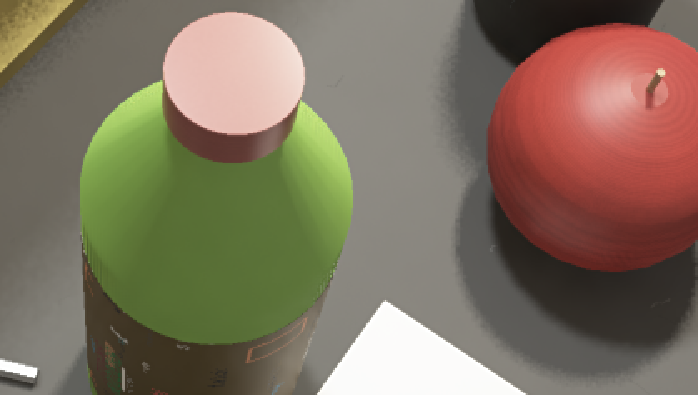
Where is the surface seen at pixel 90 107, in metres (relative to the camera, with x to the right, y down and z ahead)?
(-0.091, -0.032, 0.508)

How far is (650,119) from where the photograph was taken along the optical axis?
0.450 m

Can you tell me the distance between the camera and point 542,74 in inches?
18.33

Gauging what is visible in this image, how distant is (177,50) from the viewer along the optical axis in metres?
0.309

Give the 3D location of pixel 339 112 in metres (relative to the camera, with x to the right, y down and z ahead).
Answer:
(-0.004, -0.030, 0.521)

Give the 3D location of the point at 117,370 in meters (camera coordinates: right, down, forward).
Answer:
(-0.065, 0.048, 0.402)

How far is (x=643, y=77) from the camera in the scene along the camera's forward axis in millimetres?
455

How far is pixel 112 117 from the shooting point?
0.358 metres

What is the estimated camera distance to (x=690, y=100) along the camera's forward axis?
0.456 meters

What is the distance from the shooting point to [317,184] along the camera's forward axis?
342 mm

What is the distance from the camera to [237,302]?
342 mm

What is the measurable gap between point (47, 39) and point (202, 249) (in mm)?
209

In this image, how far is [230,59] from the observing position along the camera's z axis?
310 mm
